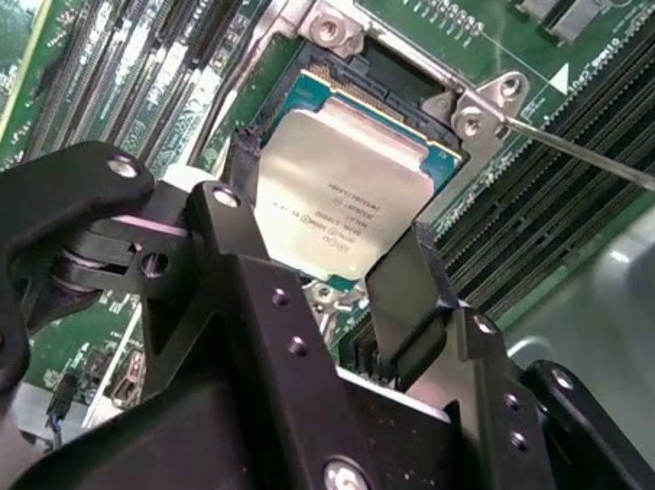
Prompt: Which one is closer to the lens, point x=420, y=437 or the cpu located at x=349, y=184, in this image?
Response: point x=420, y=437

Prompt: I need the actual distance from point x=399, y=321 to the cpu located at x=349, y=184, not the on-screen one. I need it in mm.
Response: 37 mm

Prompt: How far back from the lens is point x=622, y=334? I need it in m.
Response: 0.175 m

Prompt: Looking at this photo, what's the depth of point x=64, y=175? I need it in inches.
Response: 3.7 in

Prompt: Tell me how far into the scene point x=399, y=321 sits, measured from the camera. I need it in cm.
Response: 14.2 cm

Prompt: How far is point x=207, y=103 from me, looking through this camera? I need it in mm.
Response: 153 mm

